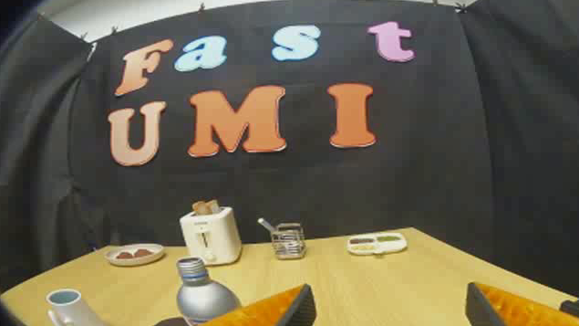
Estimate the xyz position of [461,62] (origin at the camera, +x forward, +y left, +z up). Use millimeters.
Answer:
(1047, -708, 525)

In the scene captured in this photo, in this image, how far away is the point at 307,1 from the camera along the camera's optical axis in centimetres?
112.8

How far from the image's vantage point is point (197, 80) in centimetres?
112.5

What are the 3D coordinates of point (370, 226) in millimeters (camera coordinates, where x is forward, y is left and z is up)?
(1029, -292, -271)

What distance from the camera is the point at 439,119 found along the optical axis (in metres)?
1.037

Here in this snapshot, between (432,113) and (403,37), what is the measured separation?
1.344ft

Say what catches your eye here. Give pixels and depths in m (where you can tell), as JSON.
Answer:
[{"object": "table", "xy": [373, 320], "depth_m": 0.383}, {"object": "bottle", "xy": [204, 293], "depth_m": 0.268}, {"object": "cream toaster", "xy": [211, 234], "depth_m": 0.763}, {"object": "wire basket", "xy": [287, 240]}, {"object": "small plate", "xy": [135, 254]}, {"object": "shallow tray", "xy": [377, 243], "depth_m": 0.802}]

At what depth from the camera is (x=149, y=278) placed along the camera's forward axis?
670 millimetres

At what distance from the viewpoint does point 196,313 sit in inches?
10.01

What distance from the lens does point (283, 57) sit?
1105 mm

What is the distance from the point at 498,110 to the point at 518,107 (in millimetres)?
109

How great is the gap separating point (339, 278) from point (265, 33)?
107.4 cm

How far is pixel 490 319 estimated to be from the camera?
0.267 feet

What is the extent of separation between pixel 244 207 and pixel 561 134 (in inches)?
45.77

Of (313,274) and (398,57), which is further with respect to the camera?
(398,57)

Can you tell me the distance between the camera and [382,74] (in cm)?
107.3

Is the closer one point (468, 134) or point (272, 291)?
point (272, 291)
